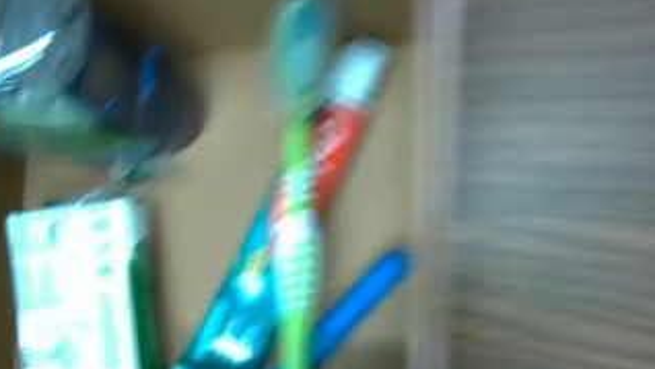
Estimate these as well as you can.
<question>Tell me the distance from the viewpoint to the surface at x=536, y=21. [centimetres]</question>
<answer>About 26.0 cm</answer>
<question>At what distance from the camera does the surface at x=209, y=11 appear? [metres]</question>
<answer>About 0.228 m</answer>
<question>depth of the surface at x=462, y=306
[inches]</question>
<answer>About 9.9 in</answer>
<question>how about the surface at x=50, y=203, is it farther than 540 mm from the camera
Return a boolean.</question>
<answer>False</answer>
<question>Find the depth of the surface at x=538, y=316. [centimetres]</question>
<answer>About 24.5 cm</answer>
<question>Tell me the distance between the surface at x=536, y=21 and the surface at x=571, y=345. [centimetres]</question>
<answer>About 11.8 cm</answer>
